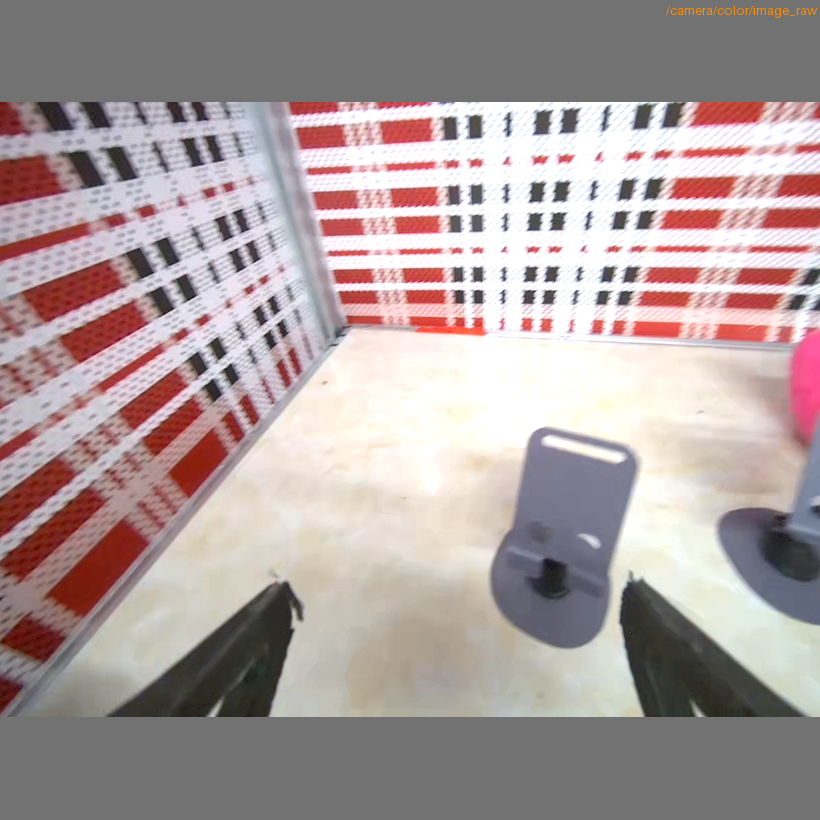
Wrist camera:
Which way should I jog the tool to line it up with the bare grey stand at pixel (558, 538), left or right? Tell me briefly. For the bare grey stand at pixel (558, 538), it's right.
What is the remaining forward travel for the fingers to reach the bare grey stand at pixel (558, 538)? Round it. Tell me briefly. 0.08 meters or so.
